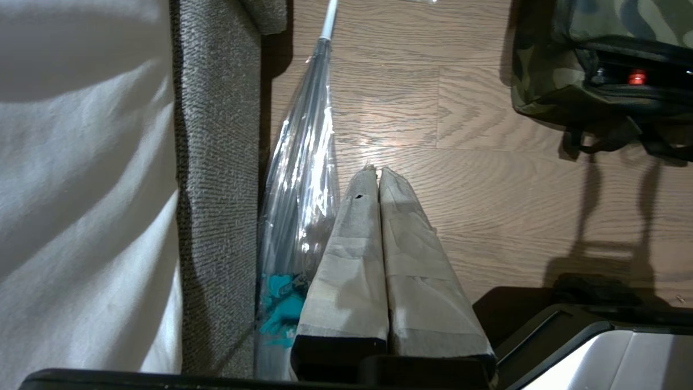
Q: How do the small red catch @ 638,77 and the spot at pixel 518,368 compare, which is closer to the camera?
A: The spot at pixel 518,368.
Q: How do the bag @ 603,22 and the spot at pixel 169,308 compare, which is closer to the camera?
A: The spot at pixel 169,308.
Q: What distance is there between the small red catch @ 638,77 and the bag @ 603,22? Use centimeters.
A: Around 7.7 cm, point to point.
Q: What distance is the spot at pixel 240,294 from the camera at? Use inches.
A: 15.9 in, roughly.
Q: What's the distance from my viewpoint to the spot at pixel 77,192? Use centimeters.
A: Looks like 16.3 cm.
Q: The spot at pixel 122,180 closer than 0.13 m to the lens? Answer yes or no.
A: no
